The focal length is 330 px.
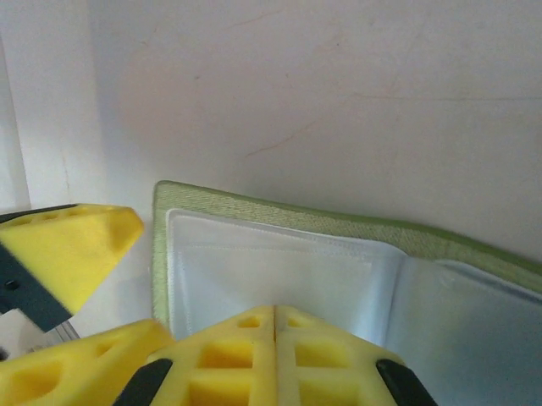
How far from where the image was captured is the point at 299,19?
10.4 cm

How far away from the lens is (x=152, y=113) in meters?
0.18

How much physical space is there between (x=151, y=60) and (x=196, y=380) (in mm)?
161

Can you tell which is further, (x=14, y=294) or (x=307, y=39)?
(x=14, y=294)

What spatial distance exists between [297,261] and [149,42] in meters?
0.14

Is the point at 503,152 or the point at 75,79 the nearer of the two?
the point at 503,152

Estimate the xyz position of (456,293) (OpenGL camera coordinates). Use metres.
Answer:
(0.048, -0.023, -0.084)

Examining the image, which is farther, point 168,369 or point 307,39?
point 307,39

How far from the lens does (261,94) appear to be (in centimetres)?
12.1

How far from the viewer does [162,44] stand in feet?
0.53

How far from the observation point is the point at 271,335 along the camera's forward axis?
0.240 feet

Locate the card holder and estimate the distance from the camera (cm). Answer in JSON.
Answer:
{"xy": [280, 254], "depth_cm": 12.3}

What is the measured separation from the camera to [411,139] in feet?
0.28

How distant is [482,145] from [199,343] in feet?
0.25

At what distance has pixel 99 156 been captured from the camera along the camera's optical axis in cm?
24.6

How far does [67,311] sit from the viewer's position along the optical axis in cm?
17.3

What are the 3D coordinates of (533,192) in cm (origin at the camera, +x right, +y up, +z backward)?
(5.6, 0.2, -7.0)
